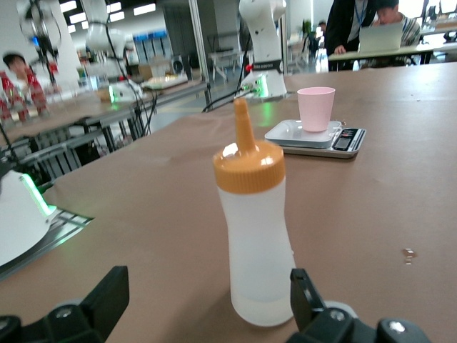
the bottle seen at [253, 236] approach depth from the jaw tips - 3.4 cm
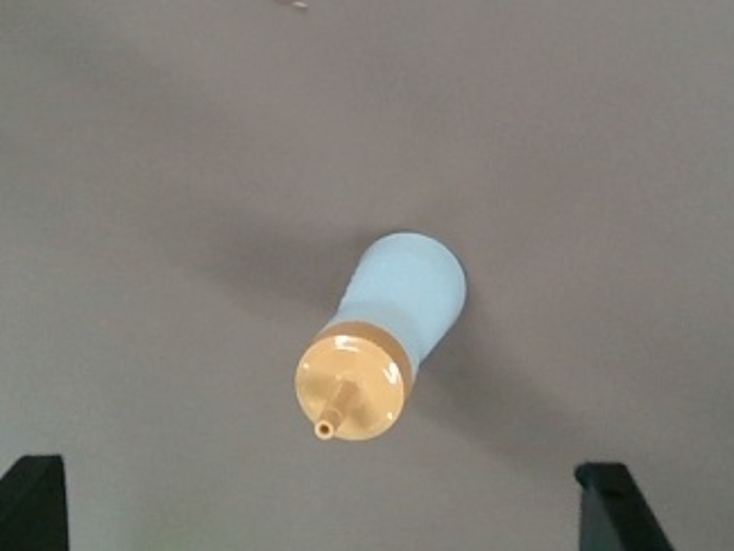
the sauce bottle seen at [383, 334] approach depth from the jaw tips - 25.4 cm
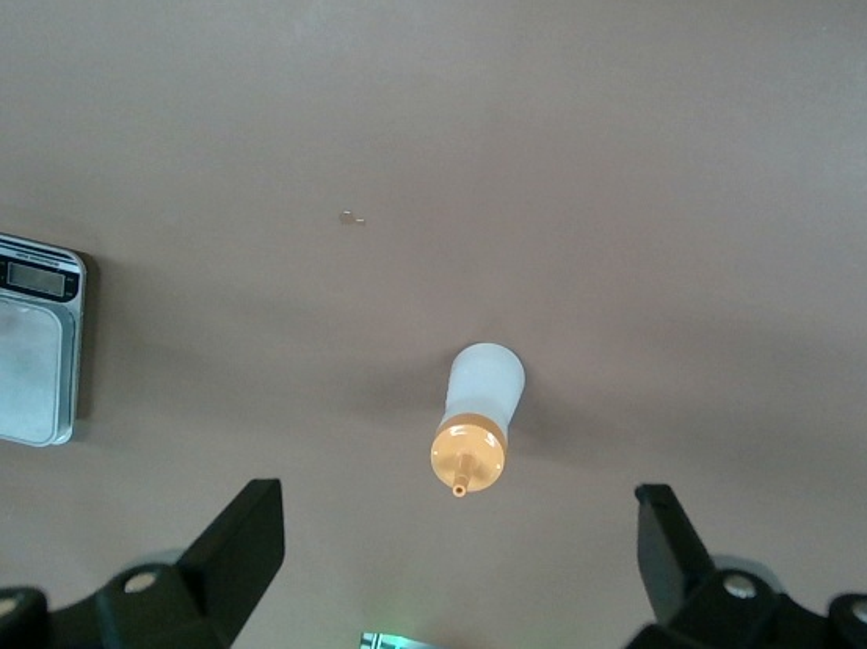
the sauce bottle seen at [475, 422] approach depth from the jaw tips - 26.3 cm
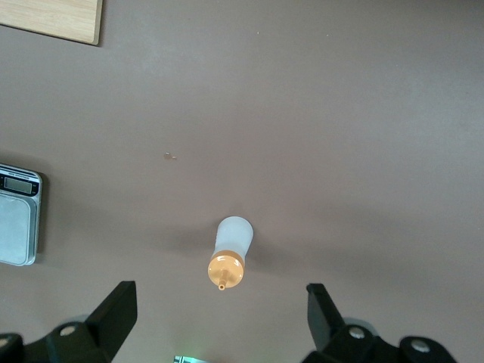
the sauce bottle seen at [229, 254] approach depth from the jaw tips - 26.4 cm
